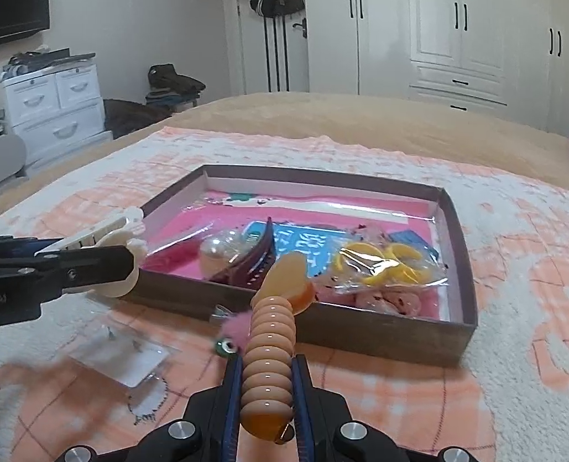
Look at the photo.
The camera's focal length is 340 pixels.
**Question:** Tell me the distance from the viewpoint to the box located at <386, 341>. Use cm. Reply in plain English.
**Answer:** 19.3 cm from the camera.

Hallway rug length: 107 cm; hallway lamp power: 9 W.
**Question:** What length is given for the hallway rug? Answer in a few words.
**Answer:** 107 cm

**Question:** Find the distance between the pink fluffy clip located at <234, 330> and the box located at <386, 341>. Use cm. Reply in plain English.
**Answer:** Approximately 9.2 cm.

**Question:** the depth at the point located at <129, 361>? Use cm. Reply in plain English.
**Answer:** Close to 18.1 cm.

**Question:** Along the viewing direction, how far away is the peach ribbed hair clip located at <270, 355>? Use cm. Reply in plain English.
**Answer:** Looks like 10.6 cm.

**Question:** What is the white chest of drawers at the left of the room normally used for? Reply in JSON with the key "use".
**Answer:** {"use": "storing clothes and other belongings"}

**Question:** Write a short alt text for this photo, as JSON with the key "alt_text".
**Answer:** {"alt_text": "A robot gripper in front of an open box of small colourful items on a patterned bedspread"}

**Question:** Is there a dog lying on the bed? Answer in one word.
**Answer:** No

